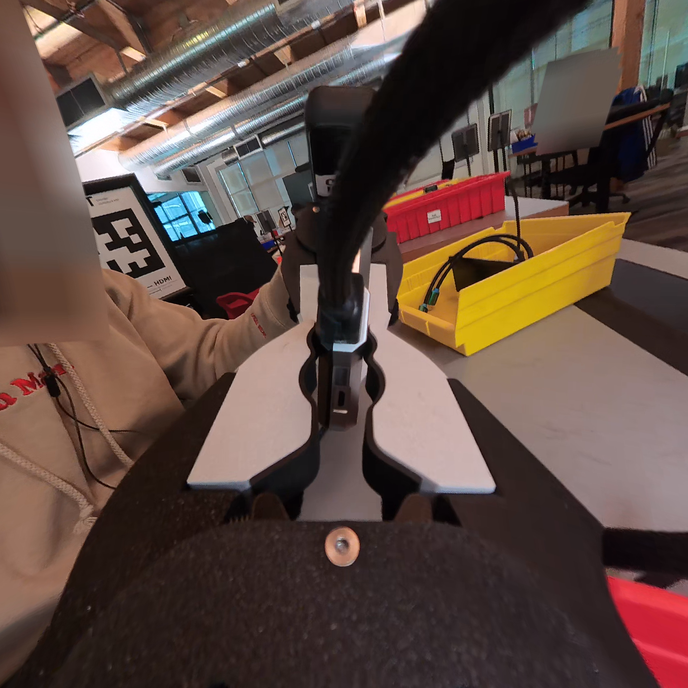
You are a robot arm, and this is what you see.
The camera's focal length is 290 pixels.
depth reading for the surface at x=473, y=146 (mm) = 3132
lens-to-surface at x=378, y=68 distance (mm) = 4969
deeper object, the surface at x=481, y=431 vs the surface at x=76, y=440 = surface at x=76, y=440
